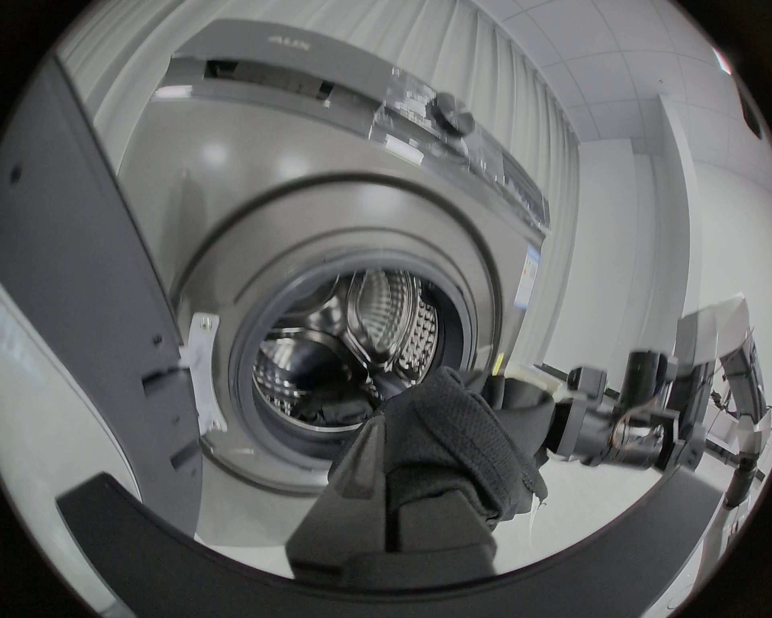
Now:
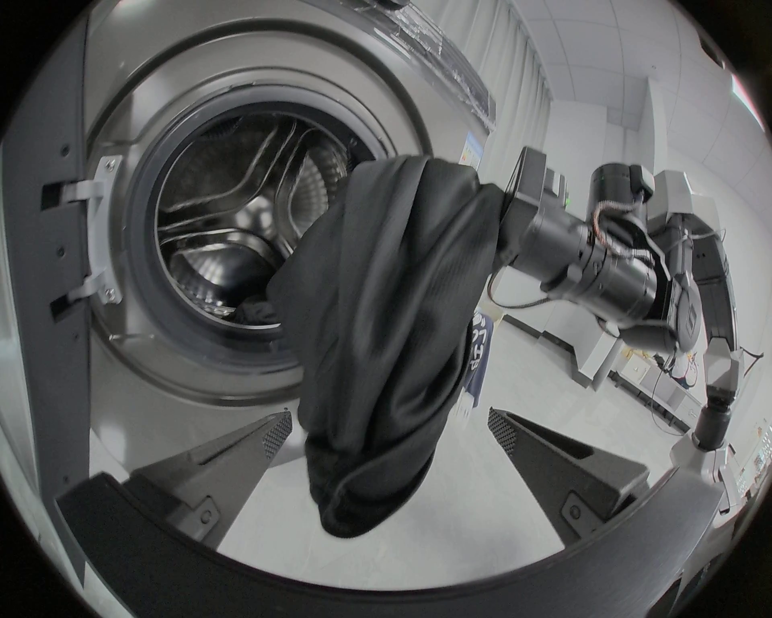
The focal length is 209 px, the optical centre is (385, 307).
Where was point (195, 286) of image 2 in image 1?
[271, 372]
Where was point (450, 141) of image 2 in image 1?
[512, 261]
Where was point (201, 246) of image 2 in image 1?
[275, 339]
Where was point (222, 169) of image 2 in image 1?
hidden
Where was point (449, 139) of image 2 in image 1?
[512, 260]
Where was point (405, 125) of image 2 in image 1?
[476, 260]
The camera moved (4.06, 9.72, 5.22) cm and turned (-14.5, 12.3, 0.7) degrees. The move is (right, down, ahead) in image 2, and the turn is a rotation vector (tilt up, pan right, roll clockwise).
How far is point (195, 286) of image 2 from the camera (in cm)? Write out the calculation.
Match in image 1: (271, 372)
Lens distortion: too large to triangulate
Depth ≈ 36.7 cm
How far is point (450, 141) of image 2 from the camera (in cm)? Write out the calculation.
Match in image 1: (512, 261)
Lens distortion: too large to triangulate
Depth ≈ 25.6 cm
